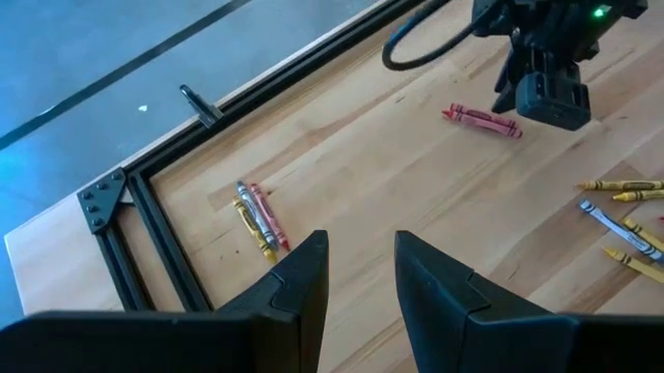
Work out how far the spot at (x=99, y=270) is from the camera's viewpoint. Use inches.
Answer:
14.8 in.
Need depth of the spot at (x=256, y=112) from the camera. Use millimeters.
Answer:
437 mm.
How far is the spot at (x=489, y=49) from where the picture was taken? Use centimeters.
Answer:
43.0 cm.
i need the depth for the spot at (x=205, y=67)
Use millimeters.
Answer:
1610 mm.
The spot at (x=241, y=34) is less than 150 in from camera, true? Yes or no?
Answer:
Yes.
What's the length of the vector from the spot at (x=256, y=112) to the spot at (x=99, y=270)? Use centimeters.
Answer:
26.1 cm.
